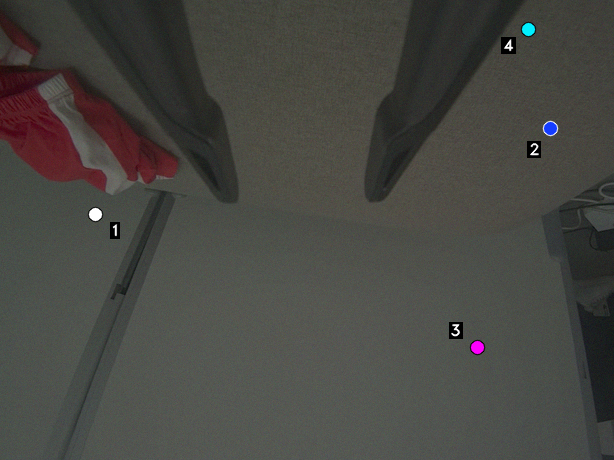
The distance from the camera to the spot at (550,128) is twenty-eight centimetres.
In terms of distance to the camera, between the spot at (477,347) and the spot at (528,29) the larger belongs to the spot at (477,347).
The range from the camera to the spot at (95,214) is seventy-seven centimetres.
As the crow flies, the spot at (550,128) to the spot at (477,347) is fifty-seven centimetres.
